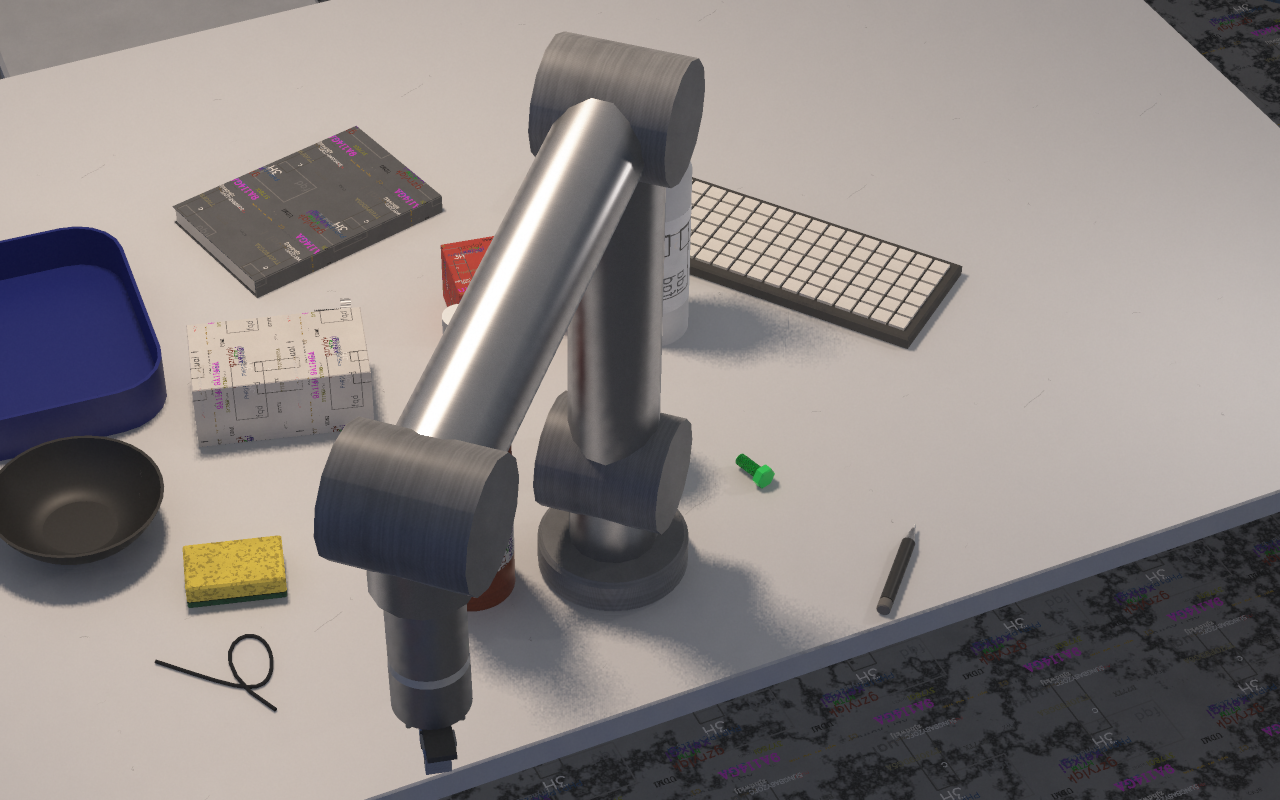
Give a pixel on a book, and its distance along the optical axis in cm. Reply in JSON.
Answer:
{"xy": [307, 210], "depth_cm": 277.7}

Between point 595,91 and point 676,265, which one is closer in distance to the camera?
point 595,91

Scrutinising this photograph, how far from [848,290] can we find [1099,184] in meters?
0.335

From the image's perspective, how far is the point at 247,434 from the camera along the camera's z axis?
8.347ft

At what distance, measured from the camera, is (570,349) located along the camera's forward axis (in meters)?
2.266

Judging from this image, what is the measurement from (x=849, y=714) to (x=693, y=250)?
917 mm

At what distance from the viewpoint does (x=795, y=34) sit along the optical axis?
3056 millimetres

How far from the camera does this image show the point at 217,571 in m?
2.392

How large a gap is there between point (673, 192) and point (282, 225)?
1.458 feet

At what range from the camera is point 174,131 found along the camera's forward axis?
9.546 ft

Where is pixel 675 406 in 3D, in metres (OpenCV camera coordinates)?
(0.033, 0.006, 2.593)

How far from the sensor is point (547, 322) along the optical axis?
1.957m

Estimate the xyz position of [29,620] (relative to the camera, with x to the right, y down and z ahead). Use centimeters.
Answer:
(-52.4, 18.9, 237.9)

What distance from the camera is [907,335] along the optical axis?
265.2 centimetres

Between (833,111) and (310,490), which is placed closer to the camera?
(310,490)

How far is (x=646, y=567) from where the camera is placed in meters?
2.385

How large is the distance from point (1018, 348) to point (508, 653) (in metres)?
0.624

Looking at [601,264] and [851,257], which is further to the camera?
[851,257]
